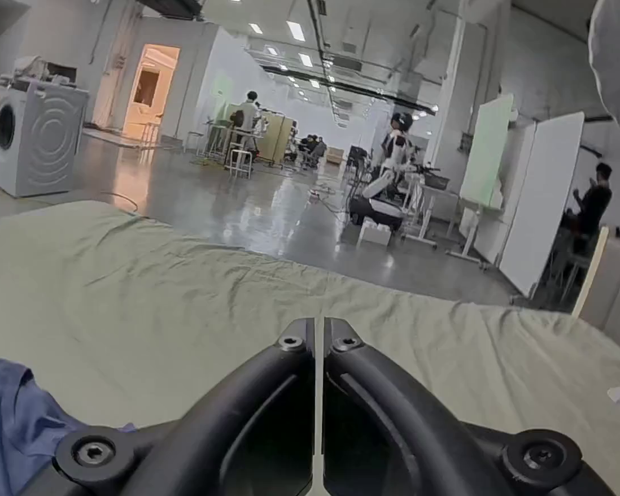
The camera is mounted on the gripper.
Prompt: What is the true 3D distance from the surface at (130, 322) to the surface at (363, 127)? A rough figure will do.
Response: 728 cm

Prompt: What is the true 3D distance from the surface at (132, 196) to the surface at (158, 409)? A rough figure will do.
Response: 310 cm

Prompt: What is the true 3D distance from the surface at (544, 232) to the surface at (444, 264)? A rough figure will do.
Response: 115 cm

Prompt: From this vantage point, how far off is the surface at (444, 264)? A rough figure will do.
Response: 334 cm

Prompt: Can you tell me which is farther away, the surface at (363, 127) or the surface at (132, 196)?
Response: the surface at (363, 127)

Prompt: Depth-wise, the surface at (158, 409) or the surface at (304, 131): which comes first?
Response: the surface at (158, 409)

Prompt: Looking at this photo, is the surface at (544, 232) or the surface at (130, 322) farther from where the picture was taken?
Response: the surface at (544, 232)

